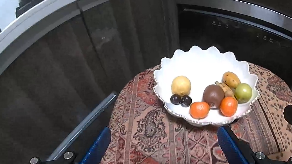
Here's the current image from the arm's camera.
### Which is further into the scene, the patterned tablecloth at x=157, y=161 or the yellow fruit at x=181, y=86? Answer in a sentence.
When the patterned tablecloth at x=157, y=161 and the yellow fruit at x=181, y=86 are compared by camera distance, the farther is the yellow fruit.

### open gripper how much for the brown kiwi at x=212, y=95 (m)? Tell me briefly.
In reality, the brown kiwi at x=212, y=95 is 0.05 metres wide.

